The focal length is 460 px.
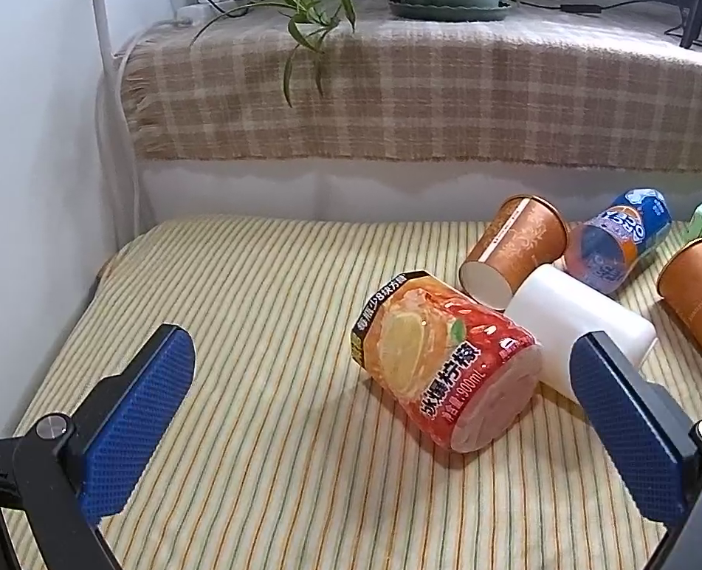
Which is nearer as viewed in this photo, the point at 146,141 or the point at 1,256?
the point at 1,256

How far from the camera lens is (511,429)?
0.275 m

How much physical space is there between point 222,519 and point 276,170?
14.05 inches

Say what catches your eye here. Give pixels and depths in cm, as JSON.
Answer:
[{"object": "striped cloth", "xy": [301, 475], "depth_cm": 26.2}, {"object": "checked-cloth ledge", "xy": [448, 105], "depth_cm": 40.2}, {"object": "red-orange lemon cup", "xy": [448, 363], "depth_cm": 22.9}]

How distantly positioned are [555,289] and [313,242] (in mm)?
252

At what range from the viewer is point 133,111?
1.462 feet

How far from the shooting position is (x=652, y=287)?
356 millimetres

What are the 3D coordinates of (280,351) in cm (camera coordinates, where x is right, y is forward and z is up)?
(-5.3, 34.2, -5.2)

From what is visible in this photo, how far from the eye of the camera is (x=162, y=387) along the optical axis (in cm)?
9.8

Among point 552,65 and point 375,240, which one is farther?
point 375,240

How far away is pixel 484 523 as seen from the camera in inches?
8.98

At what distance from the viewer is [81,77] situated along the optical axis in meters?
0.380

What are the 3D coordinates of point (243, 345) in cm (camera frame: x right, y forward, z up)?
(-8.4, 34.8, -4.9)

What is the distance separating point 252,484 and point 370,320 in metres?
0.127

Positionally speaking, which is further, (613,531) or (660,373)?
(660,373)

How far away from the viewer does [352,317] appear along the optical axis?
369mm

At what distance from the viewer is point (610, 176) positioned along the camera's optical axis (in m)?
0.425

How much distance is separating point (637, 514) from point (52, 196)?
21.08 inches
